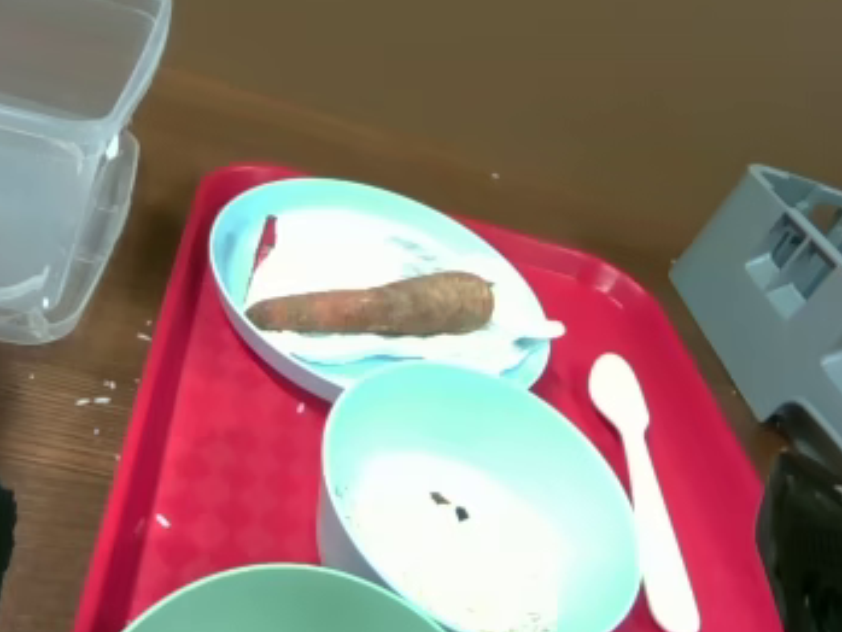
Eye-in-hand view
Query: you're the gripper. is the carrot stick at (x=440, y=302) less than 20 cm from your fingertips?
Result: No
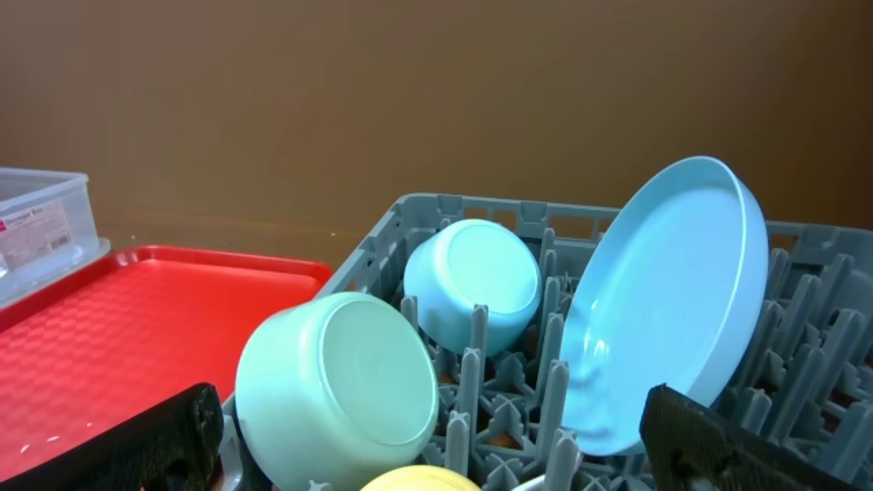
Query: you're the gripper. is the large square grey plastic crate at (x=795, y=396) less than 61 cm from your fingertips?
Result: Yes
